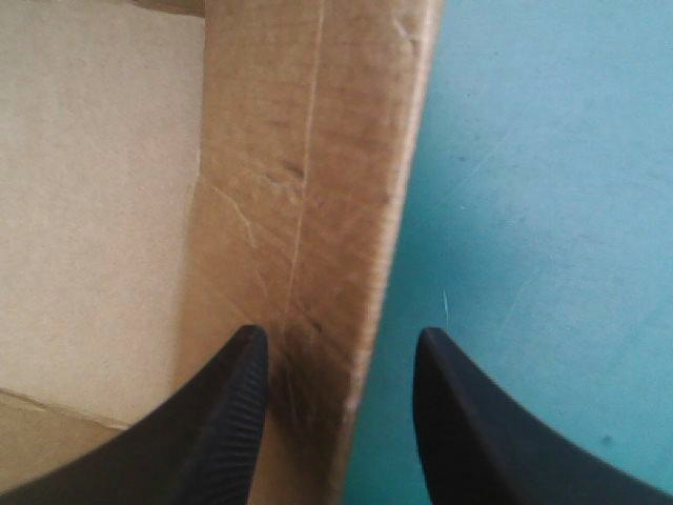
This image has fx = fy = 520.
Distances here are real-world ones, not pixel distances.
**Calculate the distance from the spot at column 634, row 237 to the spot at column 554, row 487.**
14.6 centimetres

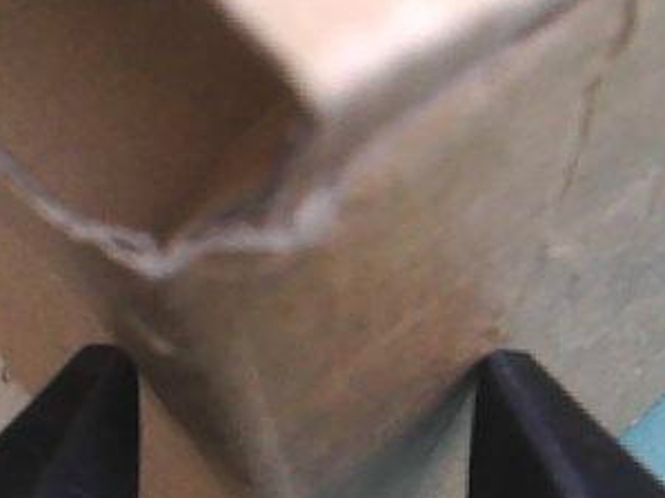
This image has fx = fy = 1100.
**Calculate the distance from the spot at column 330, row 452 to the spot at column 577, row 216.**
3.2 centimetres

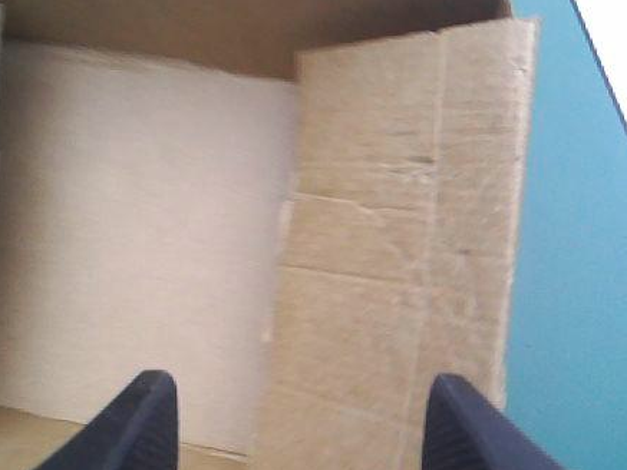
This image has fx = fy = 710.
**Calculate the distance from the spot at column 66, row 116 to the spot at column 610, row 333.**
26.8 centimetres

